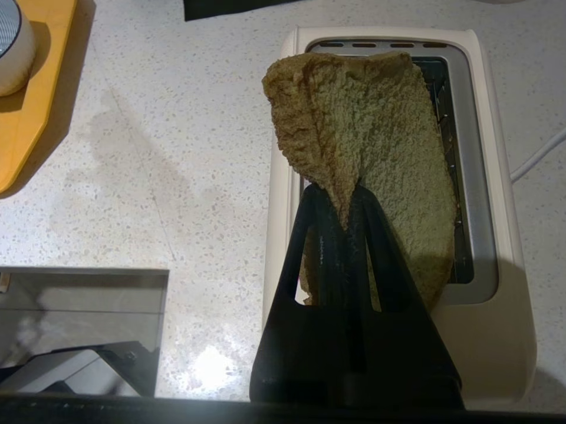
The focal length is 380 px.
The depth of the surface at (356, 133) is 5.0 inches.
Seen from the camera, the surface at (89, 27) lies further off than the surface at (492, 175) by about 10.4 inches.
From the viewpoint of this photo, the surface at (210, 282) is 13.9 inches away.
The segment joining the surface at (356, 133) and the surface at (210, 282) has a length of 10.2 inches.
